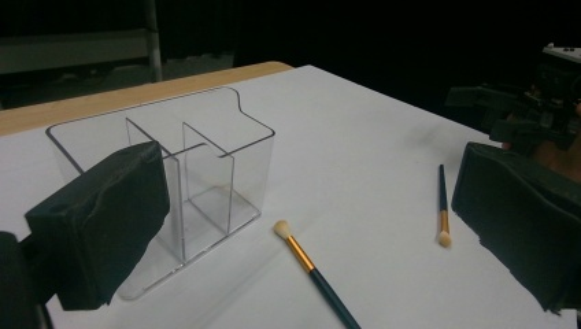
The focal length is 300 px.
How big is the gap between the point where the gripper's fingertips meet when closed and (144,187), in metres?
0.05

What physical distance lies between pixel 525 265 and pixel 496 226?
0.033ft

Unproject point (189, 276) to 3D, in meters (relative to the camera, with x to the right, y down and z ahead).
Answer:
(-0.073, 0.080, 0.214)

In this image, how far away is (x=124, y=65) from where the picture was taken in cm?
203.8

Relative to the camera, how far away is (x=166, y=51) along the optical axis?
220.6cm

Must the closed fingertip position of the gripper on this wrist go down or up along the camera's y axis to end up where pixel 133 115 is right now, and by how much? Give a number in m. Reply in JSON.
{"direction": "up", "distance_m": 0.028}

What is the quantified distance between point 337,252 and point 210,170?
0.13m

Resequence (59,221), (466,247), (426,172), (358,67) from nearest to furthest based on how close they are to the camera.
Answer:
1. (59,221)
2. (466,247)
3. (426,172)
4. (358,67)

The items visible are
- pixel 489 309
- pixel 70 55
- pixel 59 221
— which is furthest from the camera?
pixel 70 55

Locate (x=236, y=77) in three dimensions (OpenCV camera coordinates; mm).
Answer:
(-107, -173, 590)

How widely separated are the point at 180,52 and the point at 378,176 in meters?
2.33

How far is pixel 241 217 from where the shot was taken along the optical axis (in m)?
0.25

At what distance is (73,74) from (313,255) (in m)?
2.13

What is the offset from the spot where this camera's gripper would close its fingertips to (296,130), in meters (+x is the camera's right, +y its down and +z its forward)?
(0.004, -0.043, 0.312)

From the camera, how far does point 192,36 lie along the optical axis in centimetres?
229.8

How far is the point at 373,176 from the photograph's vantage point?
1.177 ft

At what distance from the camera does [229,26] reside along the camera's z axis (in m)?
2.50

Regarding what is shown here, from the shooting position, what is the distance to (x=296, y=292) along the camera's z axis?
0.22 metres

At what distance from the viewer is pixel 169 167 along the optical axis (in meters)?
0.16

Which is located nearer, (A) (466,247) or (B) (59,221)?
(B) (59,221)

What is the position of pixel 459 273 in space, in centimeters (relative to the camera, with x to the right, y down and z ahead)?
(14.6, 9.4, 25.5)

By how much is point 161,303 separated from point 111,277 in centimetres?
15.5

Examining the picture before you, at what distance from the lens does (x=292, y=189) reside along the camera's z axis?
1.026 feet

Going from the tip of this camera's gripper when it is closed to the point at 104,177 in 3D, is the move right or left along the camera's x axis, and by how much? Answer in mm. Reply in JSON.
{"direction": "left", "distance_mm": 45}

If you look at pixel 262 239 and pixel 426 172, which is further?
pixel 426 172

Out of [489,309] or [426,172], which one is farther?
[426,172]

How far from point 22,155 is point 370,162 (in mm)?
375
